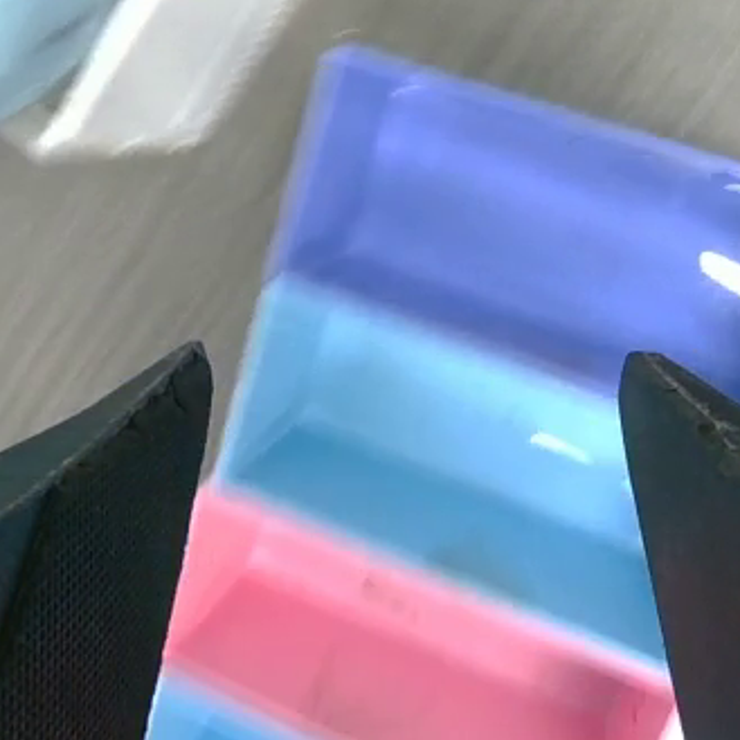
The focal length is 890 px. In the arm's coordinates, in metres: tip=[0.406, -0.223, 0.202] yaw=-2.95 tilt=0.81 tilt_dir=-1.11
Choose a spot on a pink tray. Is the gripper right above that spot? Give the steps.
Pink tray: at (399, 671)
Spot straight below the gripper: (563, 250)
Error right in the picture ≈ -0.056 m
Error up in the picture ≈ -0.159 m
Picture right, in the arm's axes = (cos(yaw), sin(yaw)) = (cos(-2.95), sin(-2.95)) = (-0.982, -0.190)
Picture up, in the arm's axes = (-sin(yaw), cos(yaw)) = (0.190, -0.982)
Move = error right × picture right + error up × picture up = -0.056 × (-0.982, -0.190) + (-0.159) × (0.190, -0.982) = (0.025, 0.167) m
New position = tip + move = (0.406, -0.223) + (0.025, 0.167) = (0.431, -0.056) m
Length of the move = √(0.025² + 0.167²) = 0.169 m
Lined up (within 0.02 m)? 0.169 ≥ 0.02, so no
